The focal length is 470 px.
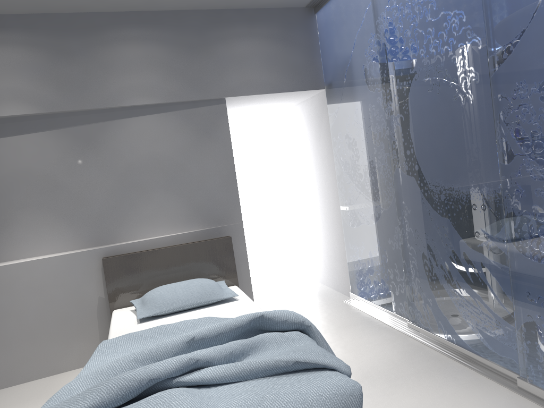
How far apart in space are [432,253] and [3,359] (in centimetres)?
316

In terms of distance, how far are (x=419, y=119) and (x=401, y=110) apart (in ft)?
0.69

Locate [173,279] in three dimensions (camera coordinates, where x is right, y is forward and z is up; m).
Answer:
(-0.79, 3.79, -0.61)

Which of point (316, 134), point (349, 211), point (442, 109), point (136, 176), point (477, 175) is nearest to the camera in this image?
point (477, 175)

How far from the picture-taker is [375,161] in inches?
144

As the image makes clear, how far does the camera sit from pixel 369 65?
3.53 meters

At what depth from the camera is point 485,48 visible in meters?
2.38

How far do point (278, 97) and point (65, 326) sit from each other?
8.87 feet

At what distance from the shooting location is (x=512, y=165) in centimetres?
230

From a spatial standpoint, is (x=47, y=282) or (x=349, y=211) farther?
(x=349, y=211)

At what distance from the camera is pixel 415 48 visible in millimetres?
2925

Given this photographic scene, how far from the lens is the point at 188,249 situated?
3832 millimetres

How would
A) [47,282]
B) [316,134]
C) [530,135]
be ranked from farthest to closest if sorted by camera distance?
[316,134] > [47,282] > [530,135]

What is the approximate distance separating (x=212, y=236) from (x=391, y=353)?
1.75 meters

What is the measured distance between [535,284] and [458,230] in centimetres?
60

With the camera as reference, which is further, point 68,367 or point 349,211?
point 349,211

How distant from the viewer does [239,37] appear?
13.4 feet

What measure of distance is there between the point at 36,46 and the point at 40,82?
270mm

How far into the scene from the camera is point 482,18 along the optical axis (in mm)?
2373

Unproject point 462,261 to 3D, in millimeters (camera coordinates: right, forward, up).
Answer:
(1133, 2803, -343)

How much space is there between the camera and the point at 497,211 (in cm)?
247

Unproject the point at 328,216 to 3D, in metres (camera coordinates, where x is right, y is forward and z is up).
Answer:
(0.57, 4.78, -0.13)
